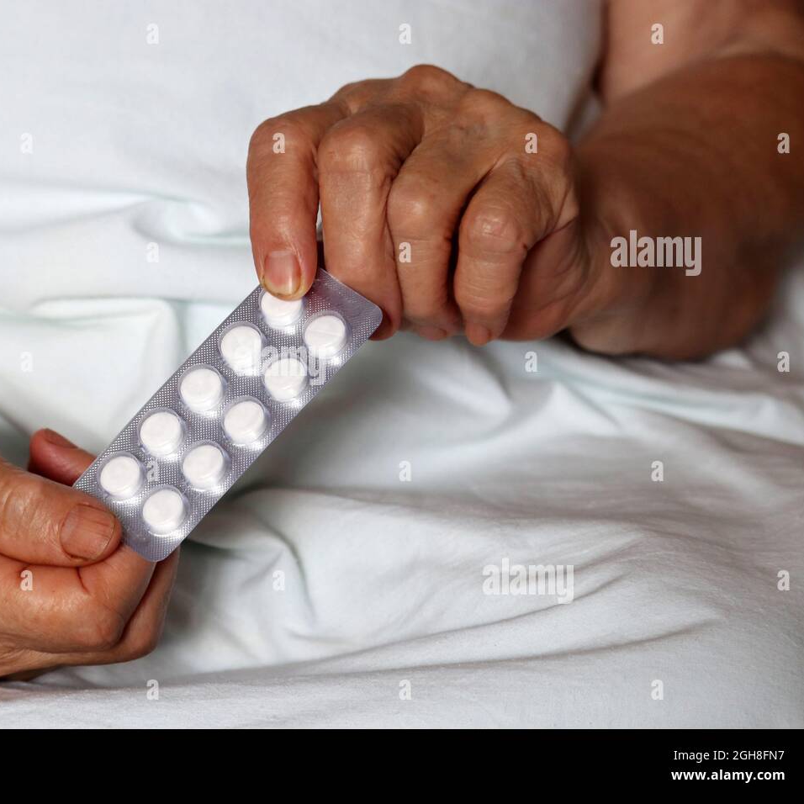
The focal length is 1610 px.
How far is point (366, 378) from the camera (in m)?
0.50
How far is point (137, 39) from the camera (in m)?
0.49
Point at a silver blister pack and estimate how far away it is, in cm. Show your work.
Location: (225, 409)
Endpoints: (119, 516), (350, 289)
Apparent size = sqrt((350 - 119)^2 + (516 - 289)^2) = 324 px
Real size: about 8.5 cm
Distance from the camera = focal length * real size / apparent size = 1610 * 8.5 / 324 = 42.2 cm
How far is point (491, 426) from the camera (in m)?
0.50
